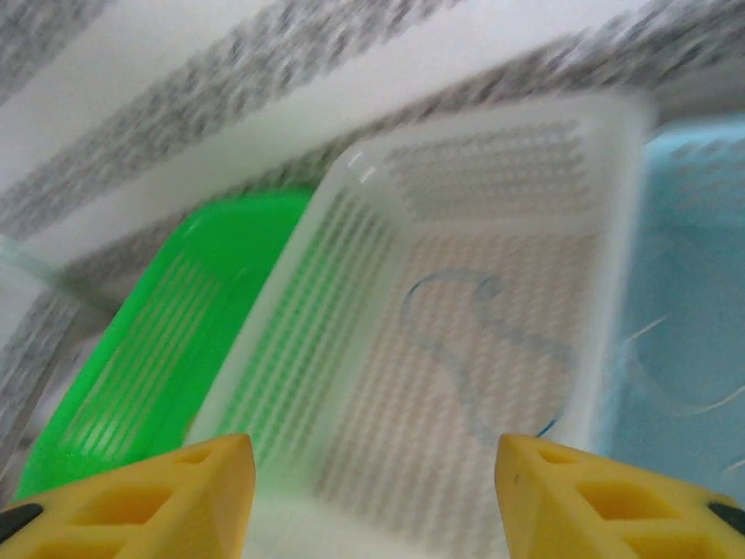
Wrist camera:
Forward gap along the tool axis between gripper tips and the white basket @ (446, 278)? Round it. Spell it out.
Twelve inches.
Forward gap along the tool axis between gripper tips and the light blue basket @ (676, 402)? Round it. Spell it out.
Six inches.
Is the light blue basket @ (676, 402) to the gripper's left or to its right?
Right.
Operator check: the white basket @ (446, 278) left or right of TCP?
Right.
